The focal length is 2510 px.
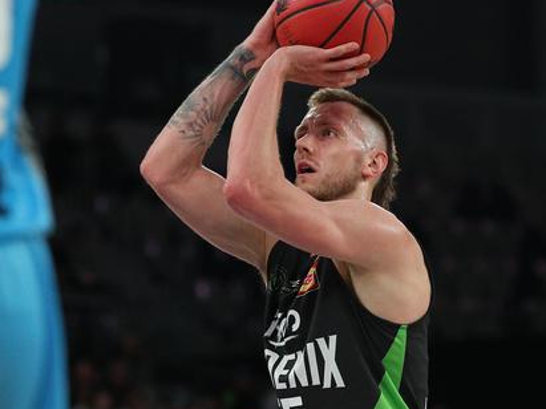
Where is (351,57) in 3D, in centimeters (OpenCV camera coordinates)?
(26, -48, 821)

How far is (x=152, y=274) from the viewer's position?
3162 cm

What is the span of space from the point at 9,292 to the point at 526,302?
105 feet

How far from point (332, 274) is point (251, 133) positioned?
56 cm

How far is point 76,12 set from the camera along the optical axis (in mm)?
35152

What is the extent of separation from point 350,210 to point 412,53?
32187mm

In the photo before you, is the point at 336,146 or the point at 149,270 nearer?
the point at 336,146

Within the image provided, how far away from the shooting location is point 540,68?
1649 inches

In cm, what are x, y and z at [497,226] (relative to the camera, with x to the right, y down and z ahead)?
(332, 32, 3697)

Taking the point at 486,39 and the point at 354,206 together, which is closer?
the point at 354,206

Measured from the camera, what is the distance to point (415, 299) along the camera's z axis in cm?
806

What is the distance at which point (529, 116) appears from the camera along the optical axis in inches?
1611

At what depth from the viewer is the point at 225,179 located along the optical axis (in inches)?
351

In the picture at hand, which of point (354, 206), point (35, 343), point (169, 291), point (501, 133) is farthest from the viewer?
point (501, 133)

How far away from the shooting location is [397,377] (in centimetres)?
796

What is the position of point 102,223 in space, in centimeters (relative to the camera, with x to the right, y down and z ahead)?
(-215, 24, 3171)

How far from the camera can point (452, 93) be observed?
130 ft

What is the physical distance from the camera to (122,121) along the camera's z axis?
33.7m

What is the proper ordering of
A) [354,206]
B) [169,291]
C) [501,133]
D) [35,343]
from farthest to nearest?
[501,133] → [169,291] → [354,206] → [35,343]

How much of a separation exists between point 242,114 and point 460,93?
31.8 meters

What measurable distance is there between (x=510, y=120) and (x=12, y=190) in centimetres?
3655

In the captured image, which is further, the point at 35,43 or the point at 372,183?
the point at 35,43

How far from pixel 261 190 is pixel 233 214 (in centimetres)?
117
